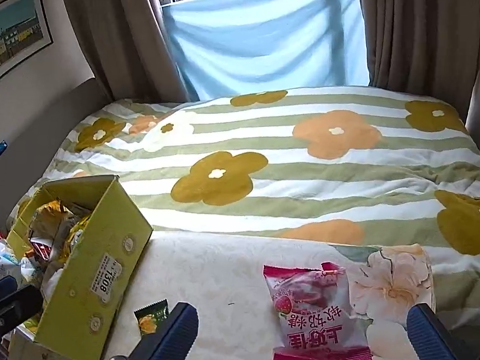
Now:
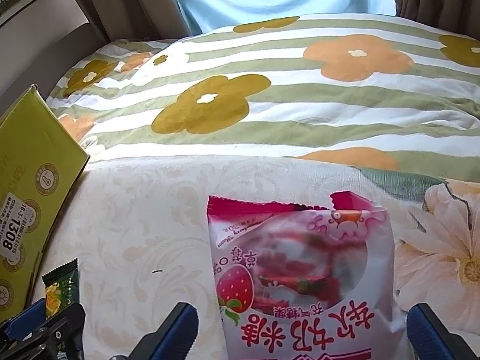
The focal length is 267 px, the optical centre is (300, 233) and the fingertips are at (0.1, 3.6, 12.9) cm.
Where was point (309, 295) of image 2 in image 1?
[315, 305]
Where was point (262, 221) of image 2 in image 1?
[291, 276]
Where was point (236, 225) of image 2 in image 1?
[279, 278]
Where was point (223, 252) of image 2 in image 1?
[276, 291]
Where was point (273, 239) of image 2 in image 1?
[297, 284]
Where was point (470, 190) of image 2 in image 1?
[394, 252]
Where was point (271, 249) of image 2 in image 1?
[297, 288]
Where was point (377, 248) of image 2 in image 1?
[341, 285]
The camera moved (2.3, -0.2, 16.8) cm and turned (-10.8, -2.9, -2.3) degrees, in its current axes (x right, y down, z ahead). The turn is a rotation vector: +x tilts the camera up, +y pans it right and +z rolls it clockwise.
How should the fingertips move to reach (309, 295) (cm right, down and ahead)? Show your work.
In image 1: (315, 305)
Lens distortion: too large to triangulate
Depth ≈ 11.0 cm
Right of the camera = (x - centre x) × depth / focal length = (309 - 300) × 11.0 / 267 = 0.4 cm
Down from the camera = (y - centre y) × depth / focal length = (295 - 233) × 11.0 / 267 = 2.6 cm
Offset = (right, down, depth) - fingertips = (0.4, 2.6, 11.0) - (0.1, 3.6, 12.9) = (0.3, -1.0, -1.9) cm
Between the fingers? maybe
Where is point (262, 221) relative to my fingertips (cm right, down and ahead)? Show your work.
In image 1: (291, 276)
Lens distortion: small
Without the rotation = (291, 276) rotated by (10.8, 2.9, 2.3) degrees = (304, 225)
Disparity in x = 304 - 262 = 42 px
Pixels from centre = 304 - 300 = 4 px
Depth = (focal length × move right - pixels from centre × move ahead) / disparity = (267 × 2.3 - 4 × 16.8) / 42 = (614.1 - 67.2) / 42 = 546.9 / 42 = 13.0 cm
Right of the camera = (x - centre x) × depth / focal length = (262 - 300) × 13.0 / 267 = -1.9 cm
Down from the camera = (y - centre y) × depth / focal length = (221 - 233) × 13.0 / 267 = -0.6 cm
Offset = (right, down, depth) - fingertips = (-1.9, -0.6, 13.0) - (0.1, 3.6, 12.9) = (-2.0, -4.2, 0.1) cm
Between the fingers? no
